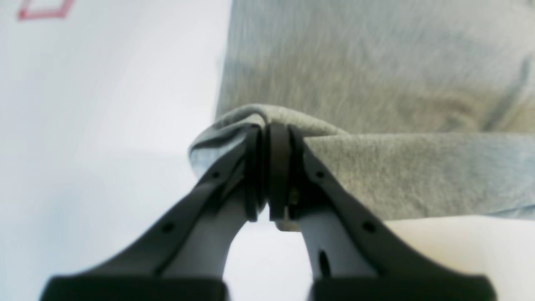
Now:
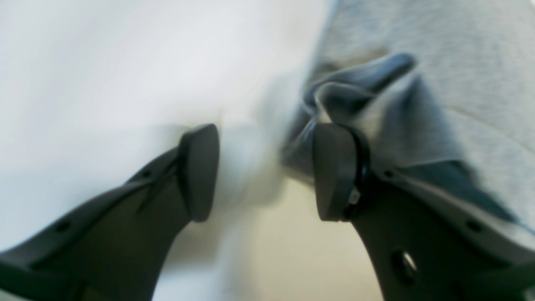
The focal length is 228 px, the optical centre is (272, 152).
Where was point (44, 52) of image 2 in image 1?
[62, 155]
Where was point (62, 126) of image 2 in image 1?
[82, 195]
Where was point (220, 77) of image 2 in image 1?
[162, 137]
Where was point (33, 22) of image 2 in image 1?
[51, 139]
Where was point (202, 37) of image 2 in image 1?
[146, 115]
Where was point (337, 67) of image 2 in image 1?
[237, 104]
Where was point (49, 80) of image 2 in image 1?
[69, 171]
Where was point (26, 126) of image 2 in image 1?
[64, 200]
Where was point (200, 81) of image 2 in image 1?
[150, 144]
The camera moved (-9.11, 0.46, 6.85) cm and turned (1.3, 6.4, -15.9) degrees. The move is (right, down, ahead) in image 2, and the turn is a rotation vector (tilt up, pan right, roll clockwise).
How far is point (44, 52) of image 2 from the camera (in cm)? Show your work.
Match in image 1: (62, 155)
Lens distortion: small
Corrected for the turn = (62, 155) rotated by (-1.3, -6.4, 15.9) degrees = (18, 93)
Parallax in y = 93 - 52 = 41 px
Pixels from centre = 93 - 152 = -59 px
Depth = (focal length * move down - pixels from centre * move ahead) / parallax = (228 * 0.46 - (-59) * 6.85) / 41 = (104.88 - (-404.15)) / 41 = 509.03 / 41 = 12.4 cm
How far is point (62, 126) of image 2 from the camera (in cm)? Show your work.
Match in image 1: (82, 195)
Lens distortion: small
Corrected for the turn = (82, 195) rotated by (-1.3, -6.4, 15.9) degrees = (28, 142)
Parallax in x = 28 - 62 = -34 px
Pixels from centre = 28 - 272 = -244 px
Depth = (focal length * move right - pixels from centre * move ahead) / parallax = (228 * (-9.11) - (-244) * 6.85) / (-34) = (-2077.08 - (-1671.4)) / (-34) = -405.68 / (-34) = 11.9 cm
